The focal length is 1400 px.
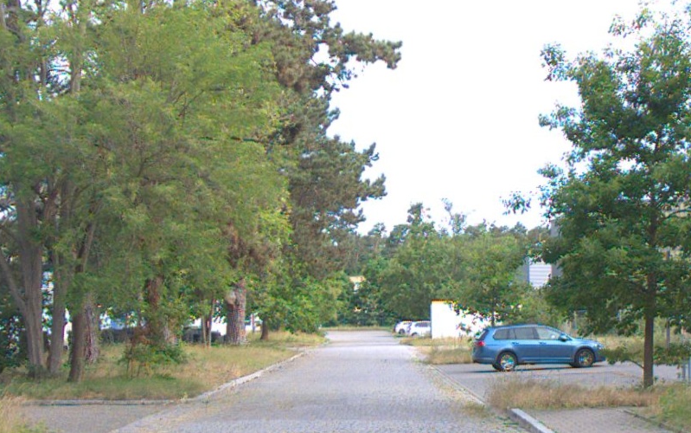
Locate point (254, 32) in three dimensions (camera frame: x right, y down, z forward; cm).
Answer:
(-230, -444, 3618)

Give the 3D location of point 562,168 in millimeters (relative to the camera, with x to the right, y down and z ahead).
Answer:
(3887, -826, 24978)

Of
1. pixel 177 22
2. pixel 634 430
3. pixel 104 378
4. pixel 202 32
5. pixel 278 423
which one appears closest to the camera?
pixel 634 430

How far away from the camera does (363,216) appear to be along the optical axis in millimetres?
72847

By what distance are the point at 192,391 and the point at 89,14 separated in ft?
27.8

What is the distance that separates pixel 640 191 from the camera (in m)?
25.2

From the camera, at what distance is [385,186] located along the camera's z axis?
70922 mm

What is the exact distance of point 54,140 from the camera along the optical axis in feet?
93.2

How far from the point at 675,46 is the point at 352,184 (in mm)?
35890

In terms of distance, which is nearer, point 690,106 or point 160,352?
point 690,106

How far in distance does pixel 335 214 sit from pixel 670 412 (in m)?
43.7

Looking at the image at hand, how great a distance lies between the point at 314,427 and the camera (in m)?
20.9

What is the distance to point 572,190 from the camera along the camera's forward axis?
24109 mm

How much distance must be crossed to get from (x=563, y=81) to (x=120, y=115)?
9.12m

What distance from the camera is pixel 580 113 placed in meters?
26.9

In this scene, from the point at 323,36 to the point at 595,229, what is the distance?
1889 cm

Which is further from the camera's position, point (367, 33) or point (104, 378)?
point (367, 33)

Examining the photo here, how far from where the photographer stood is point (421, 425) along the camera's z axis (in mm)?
21097

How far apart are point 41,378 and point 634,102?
1432 cm

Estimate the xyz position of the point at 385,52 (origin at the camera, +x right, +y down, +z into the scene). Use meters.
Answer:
(1.19, -4.63, 42.13)

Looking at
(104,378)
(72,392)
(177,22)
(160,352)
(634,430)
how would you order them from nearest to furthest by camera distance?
1. (634,430)
2. (177,22)
3. (72,392)
4. (104,378)
5. (160,352)

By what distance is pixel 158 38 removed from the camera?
27.6 metres

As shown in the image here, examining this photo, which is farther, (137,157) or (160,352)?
(160,352)
